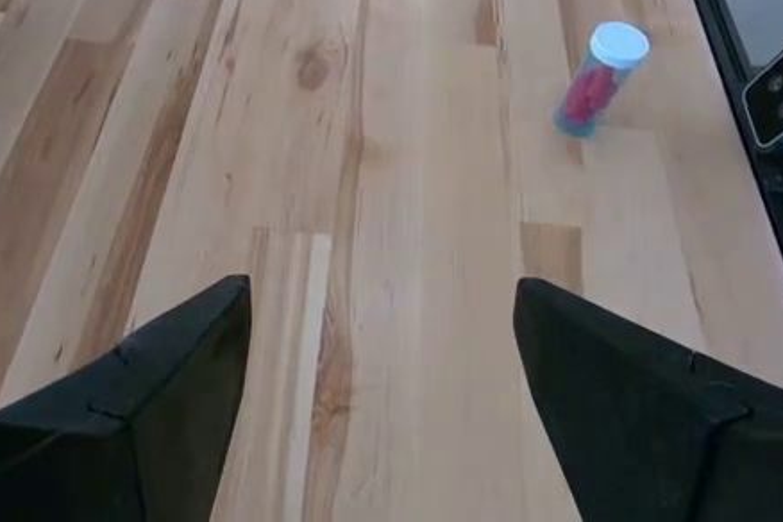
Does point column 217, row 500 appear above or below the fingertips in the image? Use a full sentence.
In the image, point column 217, row 500 is below the fingertips.
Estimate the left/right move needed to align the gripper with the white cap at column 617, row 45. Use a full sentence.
In the left-right direction, the white cap at column 617, row 45 is displaced from the claw by 12.3cm to the right.
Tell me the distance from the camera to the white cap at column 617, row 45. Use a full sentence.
Along the camera's viewing axis, the white cap at column 617, row 45 is 28.0cm out.
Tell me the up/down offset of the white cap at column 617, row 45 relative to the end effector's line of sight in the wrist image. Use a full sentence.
Aligning the fingers with the white cap at column 617, row 45, as seen in the wrist camera, takes a vertical move of 3.3cm up.
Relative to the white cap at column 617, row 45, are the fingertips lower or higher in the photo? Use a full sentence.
In the photo, the fingertips appear lower than the white cap at column 617, row 45.
